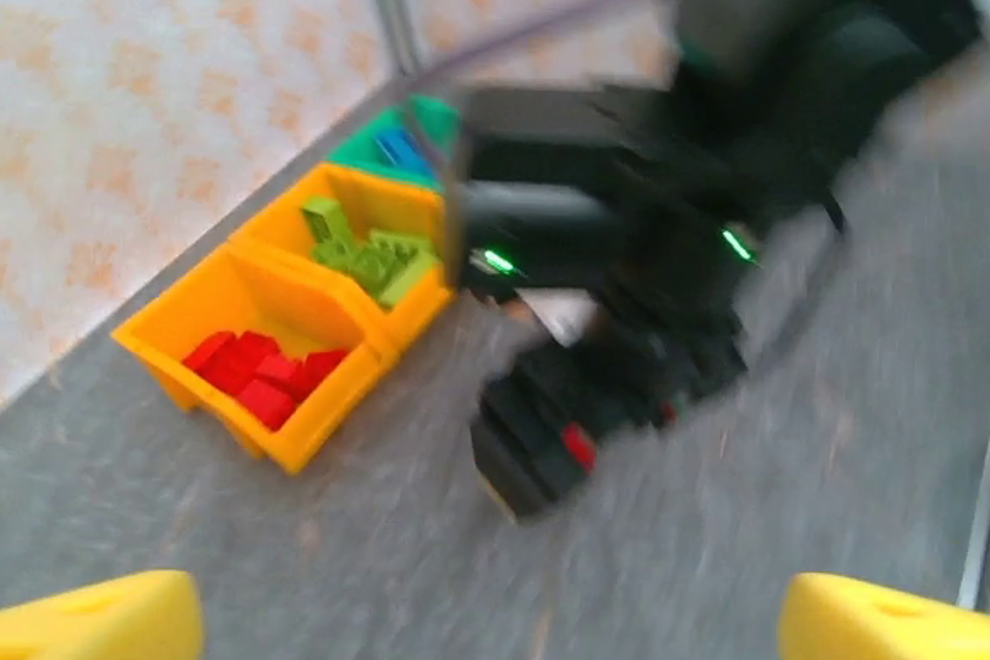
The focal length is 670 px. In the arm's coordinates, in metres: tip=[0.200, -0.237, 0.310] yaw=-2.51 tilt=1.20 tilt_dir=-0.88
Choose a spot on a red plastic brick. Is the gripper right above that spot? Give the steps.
Red plastic brick: at (260, 399)
Where the gripper would land: below the picture
Gap right in the picture ≈ -0.210 m
Gap up in the picture ≈ 0.270 m
Picture right, in the arm's axes = (cos(yaw), sin(yaw)) = (cos(-2.51), sin(-2.51)) = (-0.807, -0.590)
Picture up, in the arm's axes = (-sin(yaw), cos(yaw)) = (0.590, -0.807)
Move = gap right * picture right + gap up * picture up = -0.210 * (-0.807, -0.590) + 0.270 * (0.590, -0.807) = (0.329, -0.094) m
Target = tip + move = (0.200, -0.237) + (0.329, -0.094) = (0.529, -0.331) m
Length of the move = sqrt(0.329^2 + (-0.094)^2) = 0.342 m
Lined up (within 0.02 m)? 0.342 >= 0.02, so no
